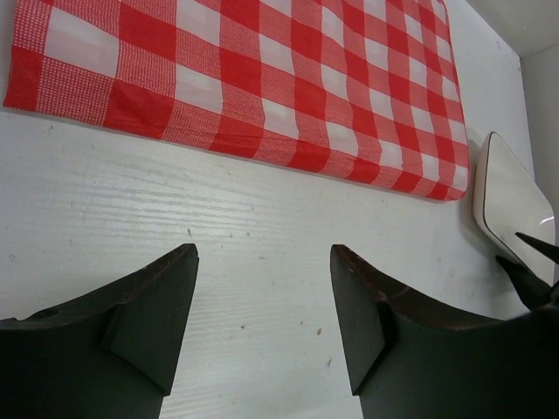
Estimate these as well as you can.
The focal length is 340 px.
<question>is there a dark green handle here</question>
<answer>No</answer>
<question>What's the range from the camera to pixel x=160, y=88?</question>
<answer>19.1 centimeters</answer>
<question>how far is it the cloth at x=262, y=69 to pixel x=408, y=17</question>
<answer>24.7 centimeters</answer>
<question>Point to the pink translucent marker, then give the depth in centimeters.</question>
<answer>Not in the image</answer>
<question>Which lies at the greater depth: pixel x=541, y=85 or pixel x=224, y=92?</question>
<answer>Pixel x=541, y=85</answer>
